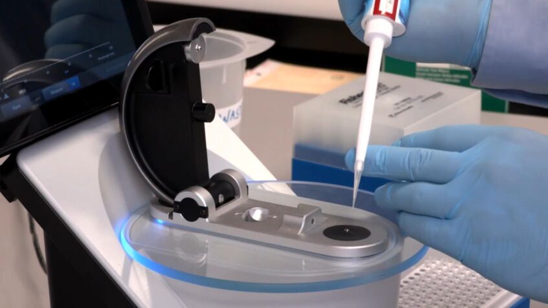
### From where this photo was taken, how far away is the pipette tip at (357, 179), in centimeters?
The camera is 66.4 cm from the pipette tip at (357, 179).

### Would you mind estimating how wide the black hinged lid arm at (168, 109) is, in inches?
1.9 in, roughly.

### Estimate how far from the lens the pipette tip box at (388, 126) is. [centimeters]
The pipette tip box at (388, 126) sits about 85.1 cm away.

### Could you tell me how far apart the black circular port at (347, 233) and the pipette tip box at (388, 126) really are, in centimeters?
That's roughly 24.1 cm.

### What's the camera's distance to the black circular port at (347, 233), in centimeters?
That's 62.2 cm.

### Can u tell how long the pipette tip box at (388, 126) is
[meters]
About 0.140 m, I think.

